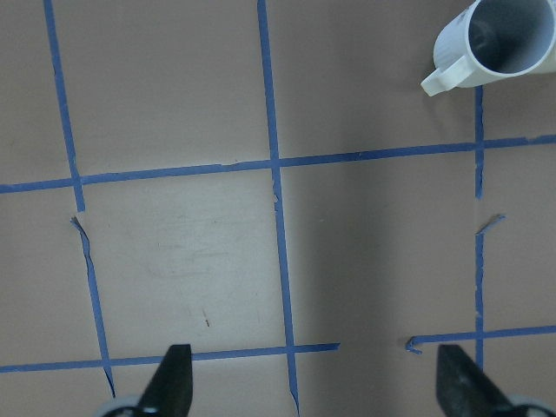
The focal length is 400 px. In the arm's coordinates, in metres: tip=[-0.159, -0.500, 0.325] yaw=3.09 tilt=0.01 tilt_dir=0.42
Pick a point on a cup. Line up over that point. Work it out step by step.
Cup: at (499, 39)
Spot straight below the gripper: (294, 225)
Offset right in the picture ≈ 0.232 m
Offset up in the picture ≈ 0.206 m
Picture right, in the arm's axes = (cos(yaw), sin(yaw)) = (cos(3.09), sin(3.09)) = (-0.999, 0.052)
Picture up, in the arm's axes = (-sin(yaw), cos(yaw)) = (-0.052, -0.999)
Move = offset right · picture right + offset up · picture up = 0.232 · (-0.999, 0.052) + 0.206 · (-0.052, -0.999) = (-0.242, -0.194) m
Goal = tip + move = (-0.159, -0.500) + (-0.242, -0.194) = (-0.401, -0.694) m
Distance to move = √((-0.242)² + (-0.194)²) = 0.310 m
Lined up before moving (within 0.02 m)? 0.310 ≥ 0.02, so no
